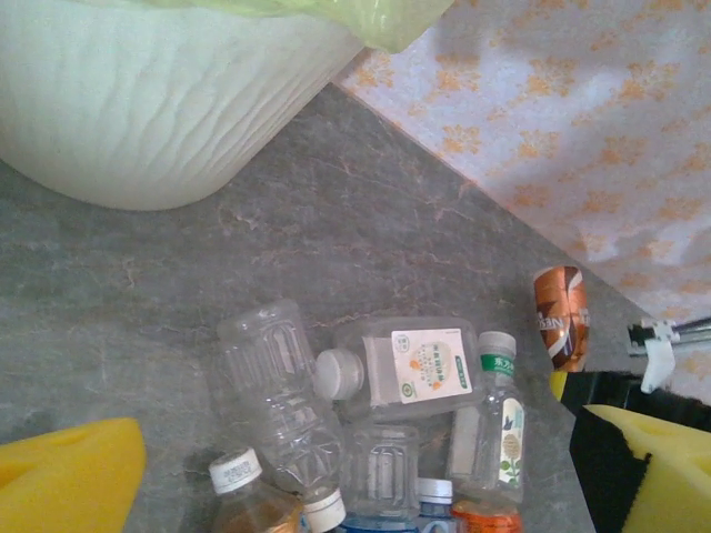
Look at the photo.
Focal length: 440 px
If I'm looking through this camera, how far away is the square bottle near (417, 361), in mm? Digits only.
378
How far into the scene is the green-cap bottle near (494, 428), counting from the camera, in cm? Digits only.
40.5
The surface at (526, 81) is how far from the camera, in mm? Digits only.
464
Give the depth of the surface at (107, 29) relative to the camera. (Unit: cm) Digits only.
16.1
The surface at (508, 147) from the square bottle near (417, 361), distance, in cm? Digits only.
31.6
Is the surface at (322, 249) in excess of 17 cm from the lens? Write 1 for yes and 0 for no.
1
